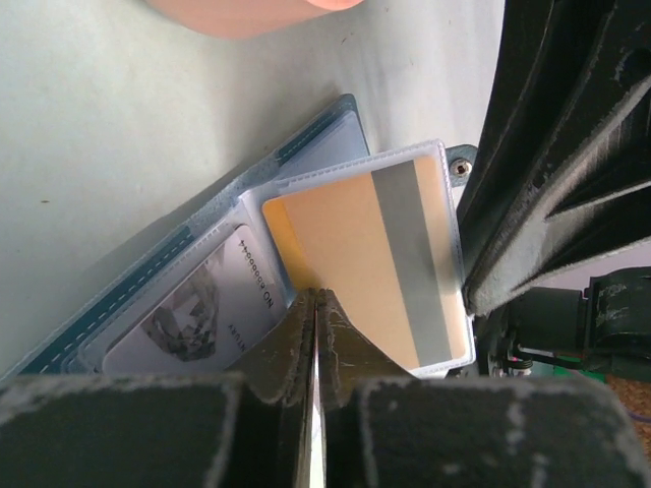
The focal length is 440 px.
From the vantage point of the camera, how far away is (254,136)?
141mm

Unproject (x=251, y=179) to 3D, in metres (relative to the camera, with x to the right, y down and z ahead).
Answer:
(-0.022, -0.020, 0.132)

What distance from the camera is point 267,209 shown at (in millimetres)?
128

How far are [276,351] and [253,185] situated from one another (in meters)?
0.058

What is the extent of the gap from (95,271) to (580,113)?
13.3 cm

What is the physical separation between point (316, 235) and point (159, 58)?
0.064 meters

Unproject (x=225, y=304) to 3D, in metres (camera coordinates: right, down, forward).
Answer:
(-0.027, 0.016, 0.118)

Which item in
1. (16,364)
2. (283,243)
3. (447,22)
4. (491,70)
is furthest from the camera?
(491,70)

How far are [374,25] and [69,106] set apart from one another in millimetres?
153

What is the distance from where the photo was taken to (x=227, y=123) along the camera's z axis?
0.132 meters

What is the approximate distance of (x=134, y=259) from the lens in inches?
4.26

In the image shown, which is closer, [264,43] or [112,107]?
[112,107]

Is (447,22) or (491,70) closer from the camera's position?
(447,22)

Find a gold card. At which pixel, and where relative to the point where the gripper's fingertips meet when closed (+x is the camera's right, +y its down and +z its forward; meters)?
[364, 259], offset (0.015, -0.013, -0.014)

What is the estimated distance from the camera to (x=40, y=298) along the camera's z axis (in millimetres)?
90

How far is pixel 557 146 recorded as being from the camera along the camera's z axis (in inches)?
4.94

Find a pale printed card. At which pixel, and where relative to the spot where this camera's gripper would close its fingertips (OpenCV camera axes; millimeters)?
[192, 311], offset (-30, -1, -40)

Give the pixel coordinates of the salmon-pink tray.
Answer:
[234,12]

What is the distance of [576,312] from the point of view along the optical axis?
0.396 meters

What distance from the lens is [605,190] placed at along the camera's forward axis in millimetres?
132
